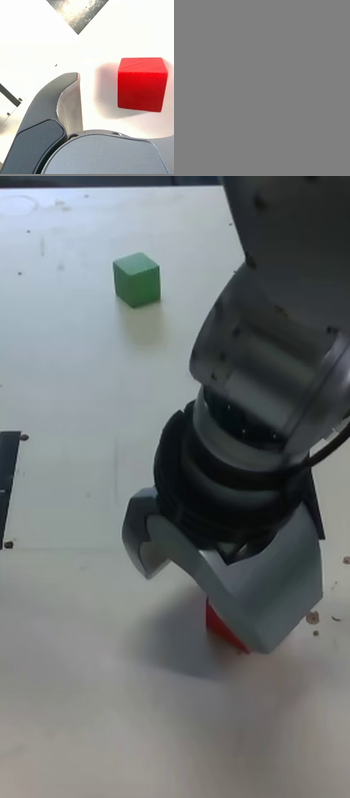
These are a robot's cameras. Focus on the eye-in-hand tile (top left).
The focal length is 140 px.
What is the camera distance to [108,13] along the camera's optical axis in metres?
0.142

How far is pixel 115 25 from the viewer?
0.475ft

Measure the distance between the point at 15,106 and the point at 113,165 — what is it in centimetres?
26.1

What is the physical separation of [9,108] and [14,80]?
0.078 m

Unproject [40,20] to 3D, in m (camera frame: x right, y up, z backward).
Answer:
(-0.056, 0.080, -0.167)

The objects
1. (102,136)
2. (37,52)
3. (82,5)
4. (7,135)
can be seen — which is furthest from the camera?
(7,135)

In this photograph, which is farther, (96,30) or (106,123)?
(106,123)

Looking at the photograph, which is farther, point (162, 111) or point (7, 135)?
point (7, 135)

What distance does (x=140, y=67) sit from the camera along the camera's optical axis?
0.414 feet

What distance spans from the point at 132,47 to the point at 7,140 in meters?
0.361

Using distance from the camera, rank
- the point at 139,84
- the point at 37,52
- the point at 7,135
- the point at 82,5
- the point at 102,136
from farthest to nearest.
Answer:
the point at 7,135 → the point at 37,52 → the point at 82,5 → the point at 139,84 → the point at 102,136

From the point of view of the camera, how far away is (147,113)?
0.184 metres

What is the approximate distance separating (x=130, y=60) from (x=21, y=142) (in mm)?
124

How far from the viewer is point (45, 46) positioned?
0.597 feet

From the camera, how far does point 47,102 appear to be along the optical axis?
84 millimetres

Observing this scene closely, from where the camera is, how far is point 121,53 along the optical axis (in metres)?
0.157

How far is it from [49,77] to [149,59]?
0.434ft

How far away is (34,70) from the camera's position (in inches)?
8.14

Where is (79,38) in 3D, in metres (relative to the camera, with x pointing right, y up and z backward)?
(-0.009, 0.056, -0.163)

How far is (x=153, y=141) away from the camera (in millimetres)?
59

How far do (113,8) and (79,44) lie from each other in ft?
0.170

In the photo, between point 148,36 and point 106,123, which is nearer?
point 148,36

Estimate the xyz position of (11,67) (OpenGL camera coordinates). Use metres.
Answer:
(-0.120, 0.032, -0.219)
